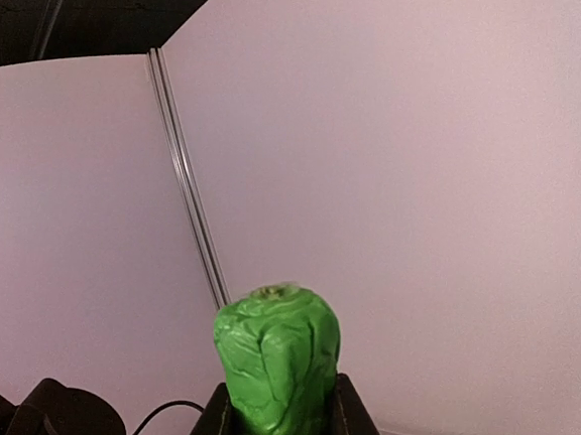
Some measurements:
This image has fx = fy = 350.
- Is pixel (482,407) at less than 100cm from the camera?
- yes
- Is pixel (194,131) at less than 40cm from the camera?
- no
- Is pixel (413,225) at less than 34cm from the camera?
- no
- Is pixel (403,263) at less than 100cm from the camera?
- yes
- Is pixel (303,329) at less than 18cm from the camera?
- yes
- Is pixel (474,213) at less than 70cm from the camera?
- yes
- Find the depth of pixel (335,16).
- I'd say 48.4cm.
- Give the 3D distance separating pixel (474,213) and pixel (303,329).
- Best guess: 43.4cm.
